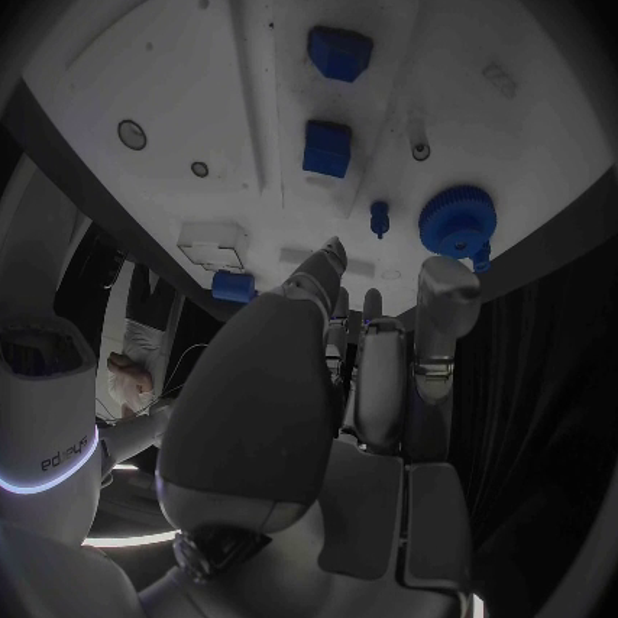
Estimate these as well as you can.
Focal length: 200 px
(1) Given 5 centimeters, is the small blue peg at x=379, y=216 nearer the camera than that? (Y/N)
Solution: N
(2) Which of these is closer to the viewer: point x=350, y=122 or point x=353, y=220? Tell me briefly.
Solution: Point x=350, y=122 is the nearer one.
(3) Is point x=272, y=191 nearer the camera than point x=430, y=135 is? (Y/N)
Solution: N
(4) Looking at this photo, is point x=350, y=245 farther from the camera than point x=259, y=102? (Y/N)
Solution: Y
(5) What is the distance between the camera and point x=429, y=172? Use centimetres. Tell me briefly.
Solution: Roughly 10.0 centimeters.
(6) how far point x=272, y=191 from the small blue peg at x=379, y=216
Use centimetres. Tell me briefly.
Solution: 8.1 centimeters
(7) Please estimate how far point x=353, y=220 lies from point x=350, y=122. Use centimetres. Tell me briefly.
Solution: Best guess: 7.9 centimeters.
